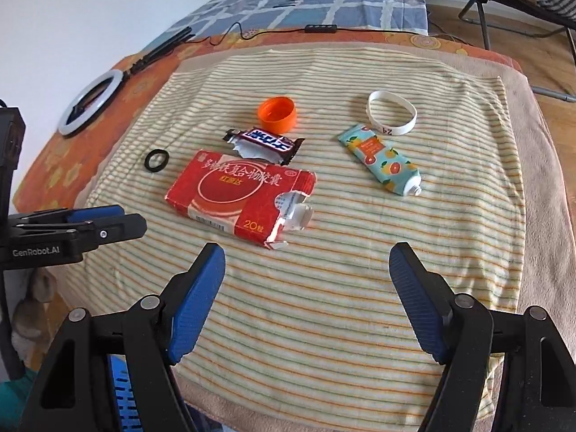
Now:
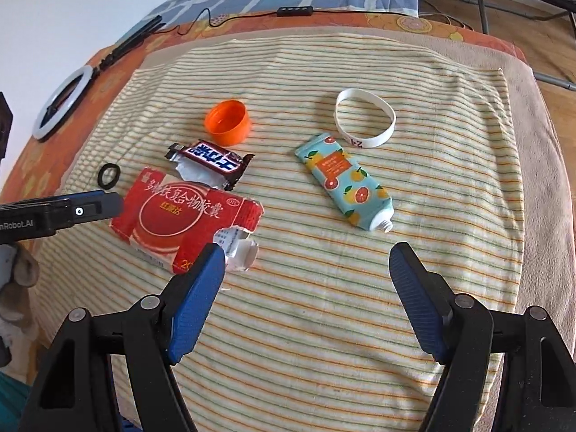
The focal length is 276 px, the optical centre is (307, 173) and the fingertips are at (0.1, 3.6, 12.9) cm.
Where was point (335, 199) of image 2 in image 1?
[374, 172]
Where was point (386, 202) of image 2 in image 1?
[415, 173]
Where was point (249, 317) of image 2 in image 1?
[305, 268]
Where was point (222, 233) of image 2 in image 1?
[281, 198]
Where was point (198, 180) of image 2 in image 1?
[257, 157]
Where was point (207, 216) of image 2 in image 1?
[268, 185]
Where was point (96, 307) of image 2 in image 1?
[141, 278]
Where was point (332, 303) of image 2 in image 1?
[378, 252]
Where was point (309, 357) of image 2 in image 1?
[361, 298]
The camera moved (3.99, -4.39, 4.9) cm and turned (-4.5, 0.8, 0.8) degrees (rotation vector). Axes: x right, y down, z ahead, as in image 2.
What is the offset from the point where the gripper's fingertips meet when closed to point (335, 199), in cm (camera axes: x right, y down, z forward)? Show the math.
Match in image 1: (374, 172)
Lens distortion: small
Without the rotation = (374, 172) rotated by (4.5, -0.8, -0.8) degrees = (370, 149)
Parallax in y = 149 − 199 = -50 px
Pixels from centre = 149 − 173 = -24 px
Depth = (focal length × move down − pixels from centre × move ahead) ÷ parallax = (276 × (-4.39) − (-24) × 4.9) ÷ (-50) = (-1211.64 − (-117.6)) ÷ (-50) = -1094.04 ÷ (-50) = 21.9 cm
Right of the camera = (x − centre x) × depth ÷ focal length = (335 − 307) × 21.9 ÷ 276 = 2.2 cm
Down from the camera = (y − centre y) × depth ÷ focal length = (199 − 173) × 21.9 ÷ 276 = 2.1 cm
From the fingertips = (right, down, depth) − fingertips = (2.2, 2.1, 21.9) − (0.1, 3.6, 12.9) = (2.1, -1.5, 9.0) cm
If I closed now, would that point be between the fingertips? no
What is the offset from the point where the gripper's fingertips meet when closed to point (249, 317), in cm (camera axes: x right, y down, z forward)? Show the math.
Match in image 1: (305, 268)
Lens distortion: too large to triangulate
Depth by eye ≈ 18.1 cm
Right of the camera ≈ -4.3 cm
Down from the camera ≈ 10.7 cm
From the fingertips = (right, down, depth) − fingertips = (-4.3, 10.7, 18.1) − (0.1, 3.6, 12.9) = (-4.4, 7.1, 5.2) cm
If I closed now, would that point be between the fingertips? no
